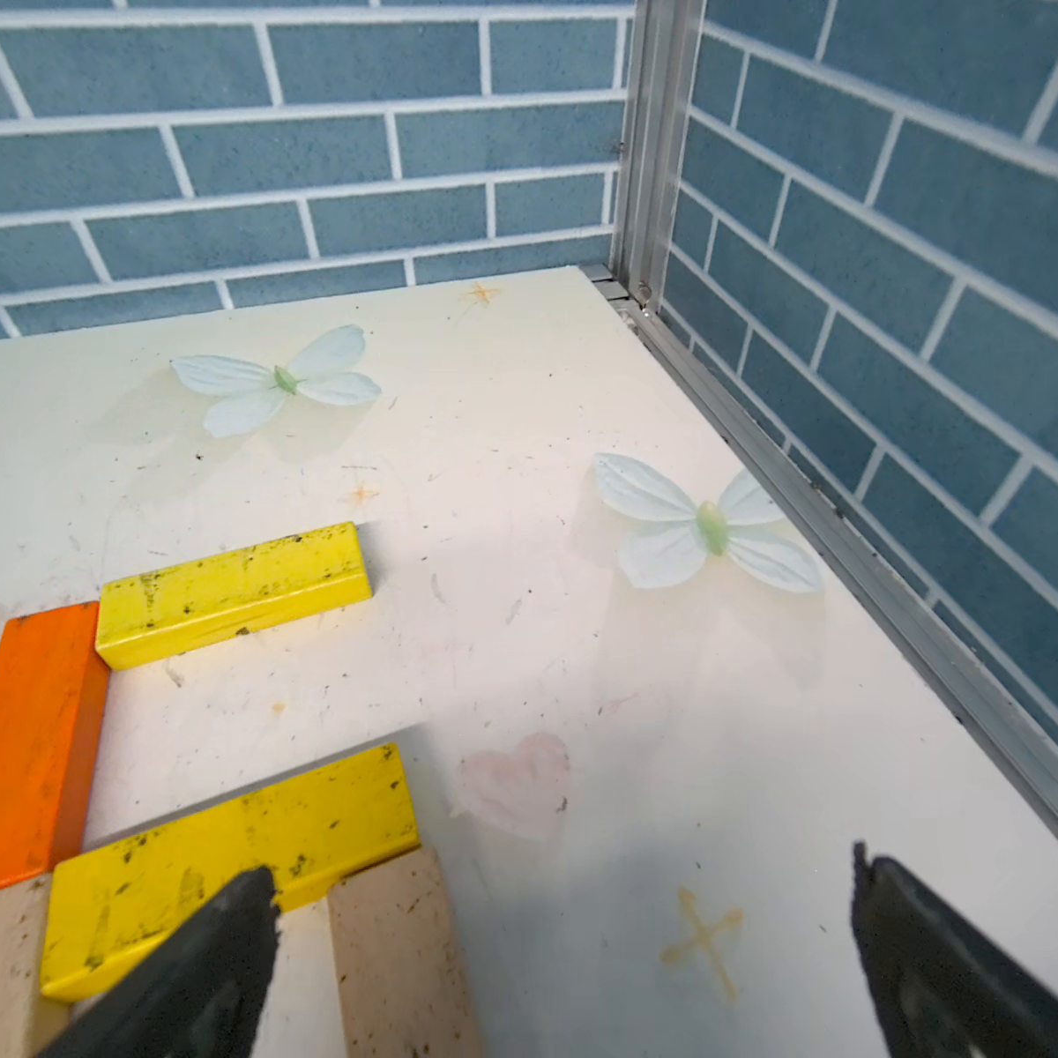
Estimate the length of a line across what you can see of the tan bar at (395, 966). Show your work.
True size ≈ 3.0 cm
Opposite edges: (337, 980), (460, 951)
Apparent size = √((460 − 337)² + (980 − 951)²) = 126 px
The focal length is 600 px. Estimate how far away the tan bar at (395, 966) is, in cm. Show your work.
Distance = focal length × true size ÷ apparent size = 600 × 3.0 ÷ 126 = 14.3 cm
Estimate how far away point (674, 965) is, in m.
0.161
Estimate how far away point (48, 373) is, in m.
0.329
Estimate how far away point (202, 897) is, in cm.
15.5
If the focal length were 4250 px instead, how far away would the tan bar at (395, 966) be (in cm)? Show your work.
Distance = focal length × true size ÷ apparent size = 4250 × 3.0 ÷ 126 = 101.2 cm
